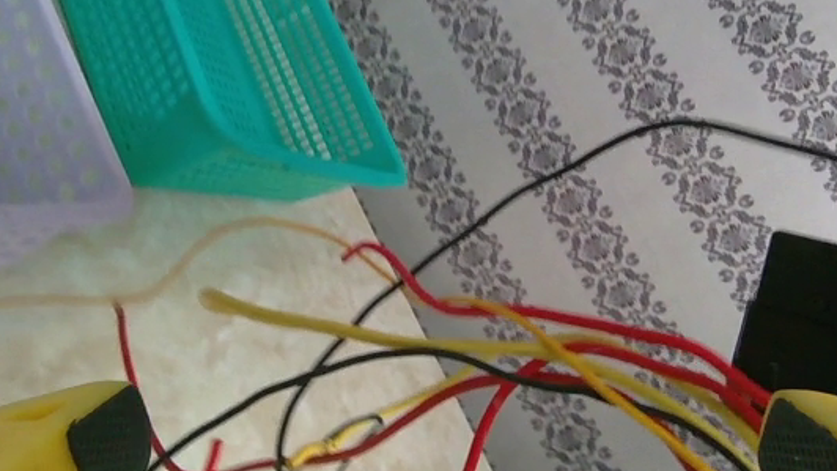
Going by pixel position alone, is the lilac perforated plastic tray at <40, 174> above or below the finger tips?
The lilac perforated plastic tray at <40, 174> appears above the finger tips in the image.
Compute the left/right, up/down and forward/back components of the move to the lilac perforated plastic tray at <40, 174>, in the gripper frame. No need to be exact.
Move 20 centimetres to the left, 5 centimetres down and 19 centimetres forward.
